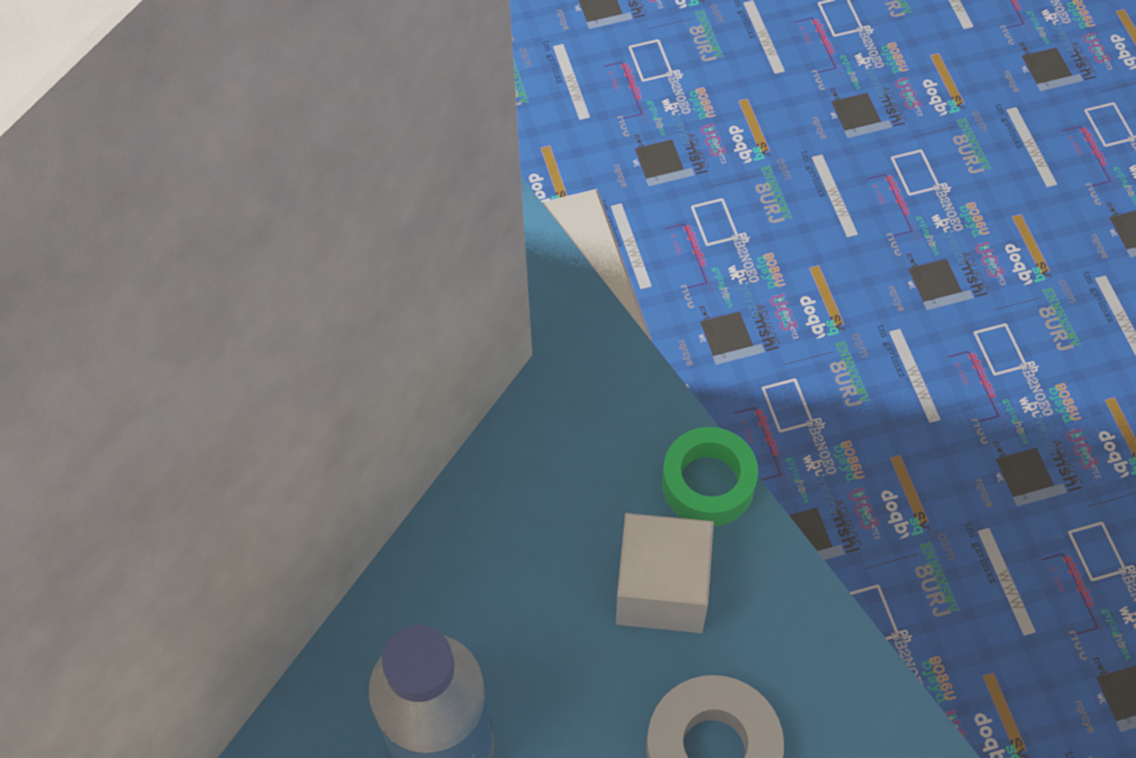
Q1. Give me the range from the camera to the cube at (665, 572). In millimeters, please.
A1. Approximately 772 millimetres.

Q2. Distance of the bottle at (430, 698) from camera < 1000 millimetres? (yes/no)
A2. Yes.

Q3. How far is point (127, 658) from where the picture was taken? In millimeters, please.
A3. Approximately 629 millimetres.

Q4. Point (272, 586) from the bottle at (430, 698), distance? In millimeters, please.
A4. Approximately 109 millimetres.

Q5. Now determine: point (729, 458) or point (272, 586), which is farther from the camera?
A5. Point (729, 458).

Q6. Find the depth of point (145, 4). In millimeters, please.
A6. Approximately 428 millimetres.

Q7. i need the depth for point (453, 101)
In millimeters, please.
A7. Approximately 627 millimetres.

